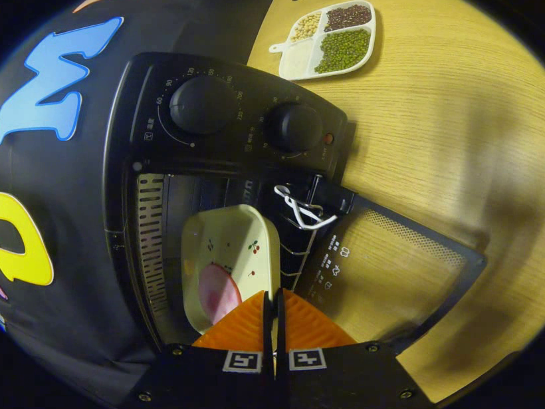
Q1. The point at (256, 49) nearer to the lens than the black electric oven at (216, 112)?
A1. No

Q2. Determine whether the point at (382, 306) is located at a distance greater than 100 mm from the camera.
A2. Yes

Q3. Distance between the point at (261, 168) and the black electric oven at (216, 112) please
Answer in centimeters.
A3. The segment joining the point at (261, 168) and the black electric oven at (216, 112) has a length of 5.9 cm.

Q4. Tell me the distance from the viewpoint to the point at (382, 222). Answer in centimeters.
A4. The point at (382, 222) sits 16.0 cm from the camera.

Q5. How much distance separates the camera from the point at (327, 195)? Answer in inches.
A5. The camera sees the point at (327, 195) at a depth of 7.0 in.

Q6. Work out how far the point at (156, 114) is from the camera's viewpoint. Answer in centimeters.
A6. The distance from the camera to the point at (156, 114) is 9.3 cm.

